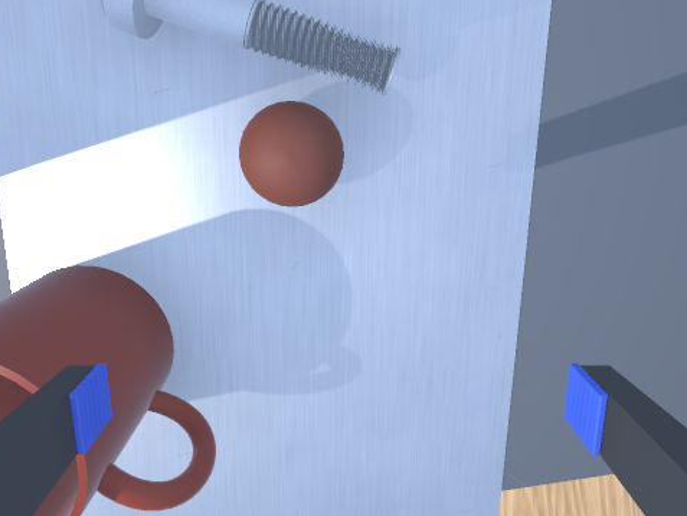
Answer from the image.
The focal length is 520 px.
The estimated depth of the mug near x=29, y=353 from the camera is 7 inches.
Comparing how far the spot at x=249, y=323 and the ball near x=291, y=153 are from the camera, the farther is the spot at x=249, y=323.
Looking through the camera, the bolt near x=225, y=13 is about 7 inches away.
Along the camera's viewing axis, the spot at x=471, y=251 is 10 inches out.
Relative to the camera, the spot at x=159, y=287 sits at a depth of 10 inches.
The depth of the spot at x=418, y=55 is 9 inches.
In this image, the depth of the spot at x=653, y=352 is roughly 10 inches.
